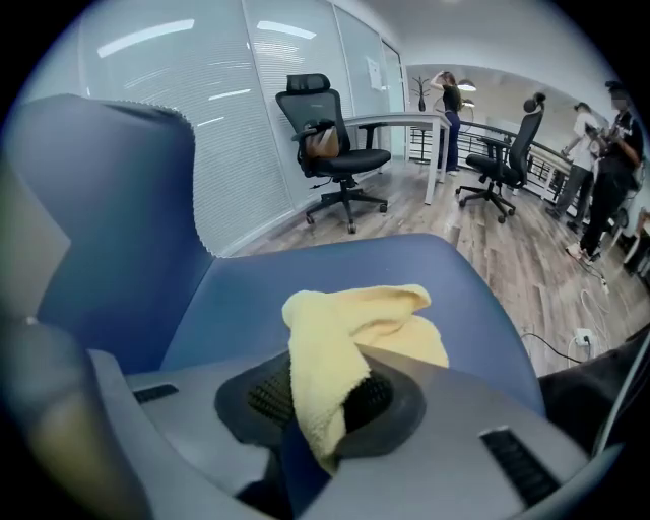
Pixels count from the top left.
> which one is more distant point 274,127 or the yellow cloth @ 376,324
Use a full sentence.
Comparing point 274,127 with the yellow cloth @ 376,324, the object at greater depth is point 274,127.
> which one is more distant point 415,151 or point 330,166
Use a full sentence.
Comparing point 415,151 with point 330,166, the object at greater depth is point 415,151.
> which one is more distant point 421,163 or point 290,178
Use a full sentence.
Comparing point 421,163 with point 290,178, the object at greater depth is point 421,163.
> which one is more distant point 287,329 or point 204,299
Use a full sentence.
Comparing point 287,329 with point 204,299, the object at greater depth is point 204,299.
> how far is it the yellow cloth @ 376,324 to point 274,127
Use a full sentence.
The real-world distance between the yellow cloth @ 376,324 and point 274,127 is approximately 135.1 cm.
